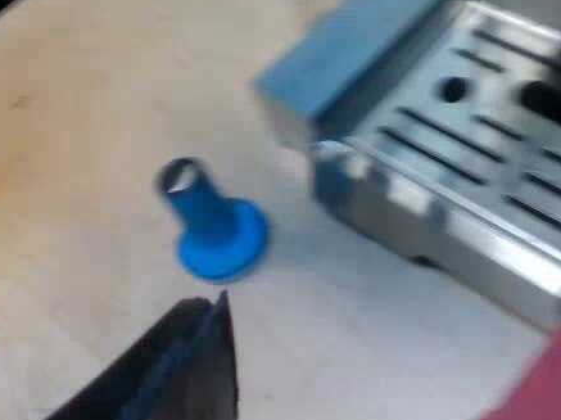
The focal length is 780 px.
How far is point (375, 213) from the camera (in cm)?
40.1
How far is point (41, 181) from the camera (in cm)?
50.1
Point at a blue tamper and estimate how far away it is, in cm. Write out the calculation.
Position in the image: (221, 240)
Opposite edges: (159, 175), (248, 265)
Size in the image = sqrt((248 - 159)**2 + (265 - 175)**2) = 127 px
Physical size ~ 7.0 cm
Depth = focal length * physical size / size in the image = 780 * 7.0 / 127 = 43.0 cm
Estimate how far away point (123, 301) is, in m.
0.437
